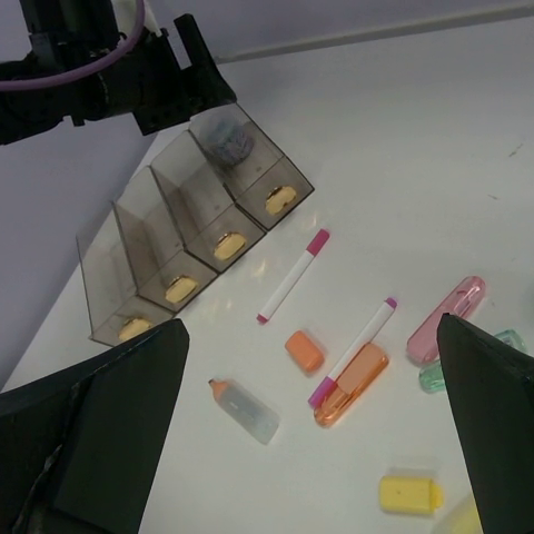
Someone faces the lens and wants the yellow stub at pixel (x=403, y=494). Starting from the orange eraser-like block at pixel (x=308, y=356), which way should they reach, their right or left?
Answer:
left
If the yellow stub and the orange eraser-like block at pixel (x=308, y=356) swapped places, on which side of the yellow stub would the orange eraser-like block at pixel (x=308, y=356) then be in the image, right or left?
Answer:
right
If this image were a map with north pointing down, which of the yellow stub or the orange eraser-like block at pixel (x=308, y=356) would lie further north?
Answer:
the yellow stub
